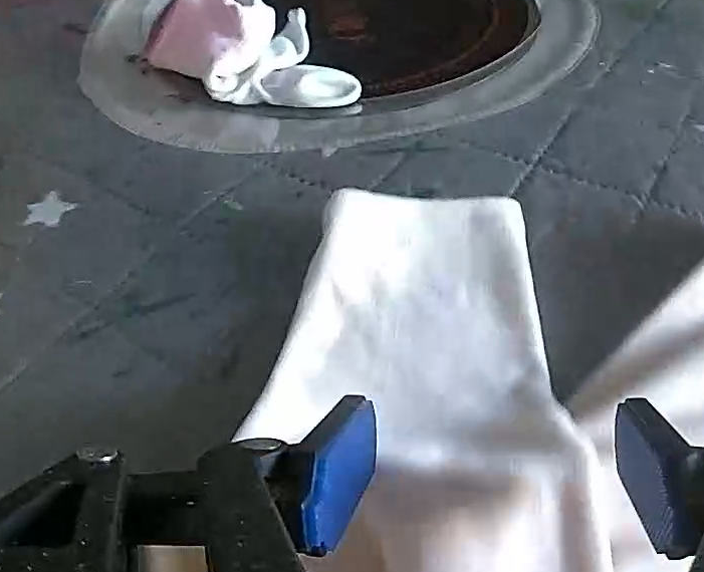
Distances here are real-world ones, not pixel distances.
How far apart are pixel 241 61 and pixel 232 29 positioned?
17 mm

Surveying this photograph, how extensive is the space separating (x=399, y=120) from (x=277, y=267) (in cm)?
10.5

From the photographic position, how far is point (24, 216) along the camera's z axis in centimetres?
31.6

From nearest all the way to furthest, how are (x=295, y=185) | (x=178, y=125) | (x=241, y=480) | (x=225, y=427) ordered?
(x=241, y=480) → (x=225, y=427) → (x=295, y=185) → (x=178, y=125)

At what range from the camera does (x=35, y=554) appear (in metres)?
0.07

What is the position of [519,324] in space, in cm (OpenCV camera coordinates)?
(5.6, 1.3, 24.7)

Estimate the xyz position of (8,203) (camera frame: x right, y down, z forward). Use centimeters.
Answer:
(-16.3, -3.5, 32.4)

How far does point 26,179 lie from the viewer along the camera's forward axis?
336mm

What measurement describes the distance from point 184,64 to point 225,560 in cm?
33.6

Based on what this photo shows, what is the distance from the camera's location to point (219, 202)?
0.31m

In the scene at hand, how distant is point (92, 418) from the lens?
0.793 ft

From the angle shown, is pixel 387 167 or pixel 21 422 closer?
pixel 21 422

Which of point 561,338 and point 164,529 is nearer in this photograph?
point 164,529

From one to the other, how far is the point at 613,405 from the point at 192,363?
0.460 ft

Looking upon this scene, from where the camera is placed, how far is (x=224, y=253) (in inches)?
11.46

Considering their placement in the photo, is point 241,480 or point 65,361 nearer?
point 241,480

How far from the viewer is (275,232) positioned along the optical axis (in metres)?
0.30

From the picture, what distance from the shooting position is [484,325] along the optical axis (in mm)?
248

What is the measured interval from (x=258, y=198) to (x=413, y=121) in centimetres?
8.5

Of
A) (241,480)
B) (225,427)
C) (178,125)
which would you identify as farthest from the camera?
(178,125)

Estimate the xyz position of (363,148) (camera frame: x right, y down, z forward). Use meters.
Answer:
(0.004, -0.061, 0.329)

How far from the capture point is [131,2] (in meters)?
0.46

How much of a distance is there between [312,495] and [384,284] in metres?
0.17
